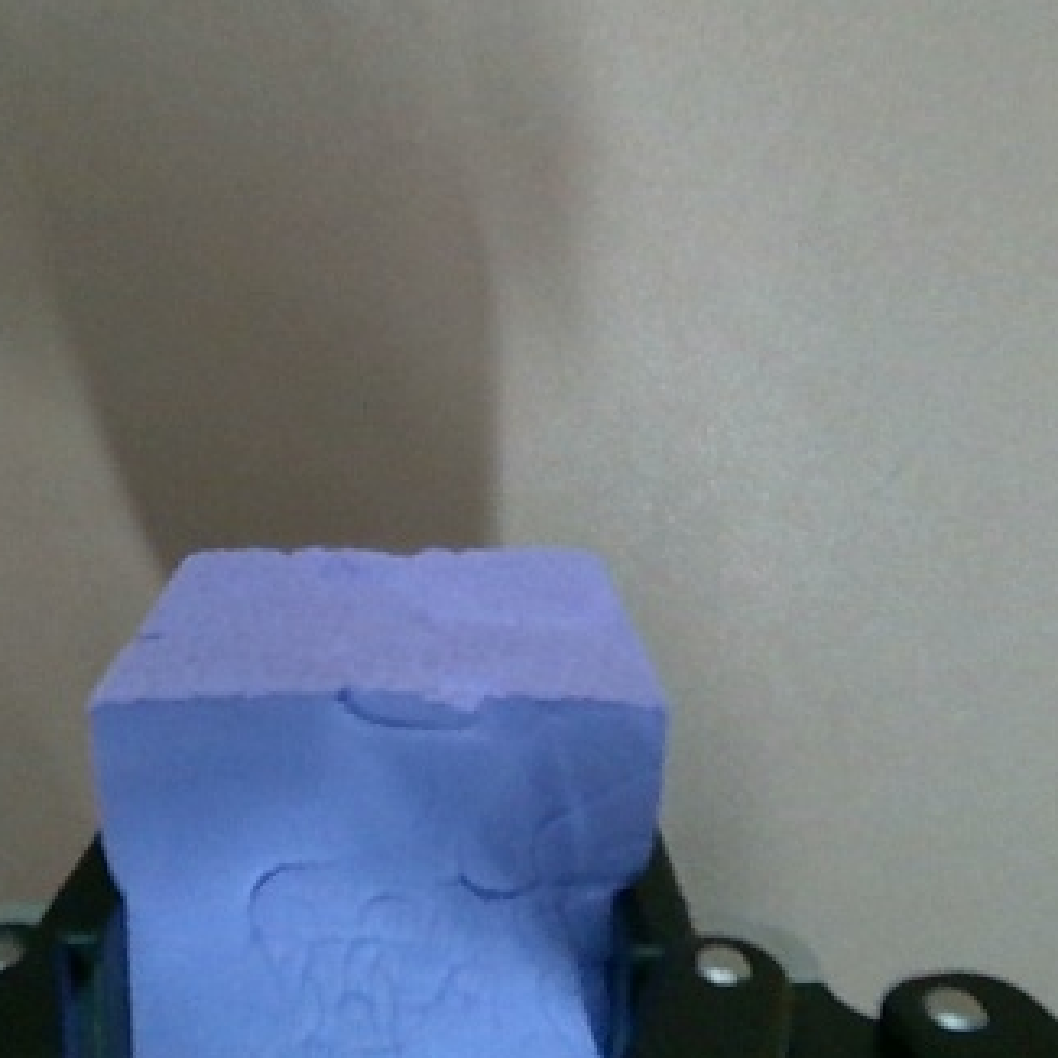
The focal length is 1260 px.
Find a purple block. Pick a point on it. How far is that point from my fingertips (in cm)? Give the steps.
Where the fingertips would meet: at (388, 892), depth ≈ 16.4 cm
Purple block: at (381, 761), depth ≈ 12.3 cm
Forward = object depth − fingertip depth = 12.3 − 16.4 = -4.1 cm
Right of the fingertips ≈ 0.2 cm
Down from the fingertips ≈ -2.9 cm
Straight-line distance = √(forward² + right² + down²) = √((-4.1)² + 0.2² + (-2.9)²) = 5.0 cm
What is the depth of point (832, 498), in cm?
23.6
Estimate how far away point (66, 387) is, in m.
0.228
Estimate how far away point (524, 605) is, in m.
0.148
